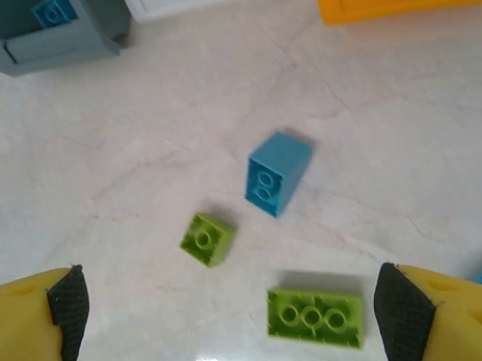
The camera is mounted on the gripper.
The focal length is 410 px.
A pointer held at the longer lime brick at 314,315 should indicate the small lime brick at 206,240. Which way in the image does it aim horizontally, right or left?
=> left
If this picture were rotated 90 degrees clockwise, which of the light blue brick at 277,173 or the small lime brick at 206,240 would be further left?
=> the small lime brick
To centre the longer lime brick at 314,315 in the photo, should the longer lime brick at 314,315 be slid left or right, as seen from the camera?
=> left
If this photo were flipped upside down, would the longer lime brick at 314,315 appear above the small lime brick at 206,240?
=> yes
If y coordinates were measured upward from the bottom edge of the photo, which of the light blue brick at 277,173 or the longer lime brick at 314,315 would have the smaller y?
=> the longer lime brick
